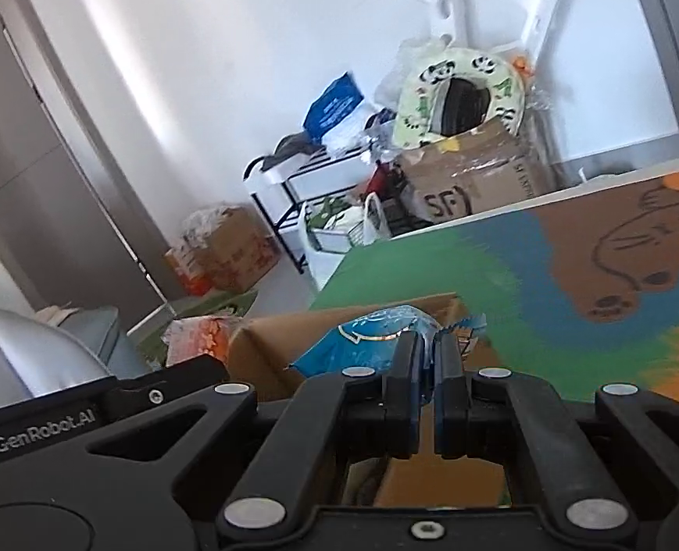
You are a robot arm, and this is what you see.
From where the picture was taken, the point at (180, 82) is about 239 centimetres away.
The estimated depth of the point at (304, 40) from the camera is 202 centimetres.
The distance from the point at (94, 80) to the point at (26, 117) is 39 centimetres.
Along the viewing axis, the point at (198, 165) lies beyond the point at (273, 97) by 42 centimetres.
